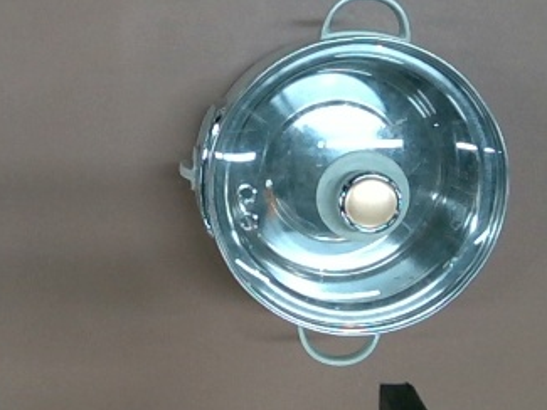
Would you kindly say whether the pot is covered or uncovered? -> The pot is covered with a transparent lid.
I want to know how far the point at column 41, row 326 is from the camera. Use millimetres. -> Approximately 665 mm.
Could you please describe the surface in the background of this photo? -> A plain, brownish surface
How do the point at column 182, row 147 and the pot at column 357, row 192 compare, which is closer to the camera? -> The pot at column 357, row 192.
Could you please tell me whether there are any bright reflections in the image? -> Yes, there are several bright white reflections on the shiny, glassy and metallic areas.
